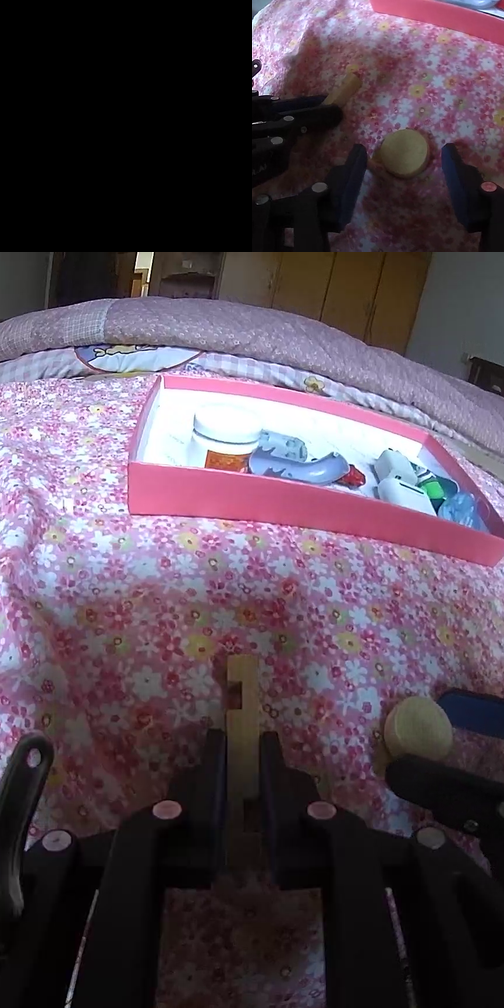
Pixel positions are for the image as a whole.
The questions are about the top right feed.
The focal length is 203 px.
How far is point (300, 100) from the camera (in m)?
0.146
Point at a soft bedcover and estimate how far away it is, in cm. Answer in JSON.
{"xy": [503, 122], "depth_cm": 13.0}
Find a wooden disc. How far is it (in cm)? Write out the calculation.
Location: (403, 157)
Edge pixels: (390, 173), (419, 132)
Span in the image = √((419 − 390)² + (173 − 132)²) = 50 px
Actual span ≈ 3.2 cm
Distance from the camera = focal length × actual span / span in the image = 203 × 3.2 / 50 = 13.0 cm
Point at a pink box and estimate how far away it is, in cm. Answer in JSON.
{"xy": [486, 21], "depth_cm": 15.4}
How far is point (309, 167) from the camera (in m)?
0.136
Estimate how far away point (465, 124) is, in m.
0.134
